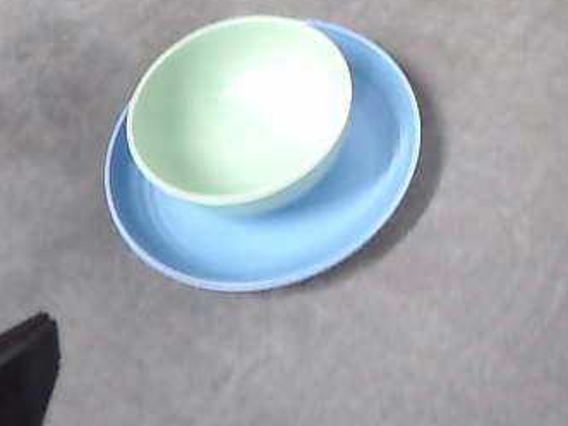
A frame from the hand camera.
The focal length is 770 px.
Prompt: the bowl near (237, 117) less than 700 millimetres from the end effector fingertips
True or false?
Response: true

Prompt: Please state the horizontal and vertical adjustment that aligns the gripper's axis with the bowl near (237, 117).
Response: The alignment correction needed for the bowl near (237, 117) in the gripper frame is 68 millimetres to the left and 89 millimetres down.

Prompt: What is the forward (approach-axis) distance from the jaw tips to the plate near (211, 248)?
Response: 307 millimetres more.

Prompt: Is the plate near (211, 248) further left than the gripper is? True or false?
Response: true

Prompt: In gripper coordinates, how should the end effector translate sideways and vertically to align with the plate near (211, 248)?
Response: It's 78 millimetres to the left and 150 millimetres down in the gripper's frame.

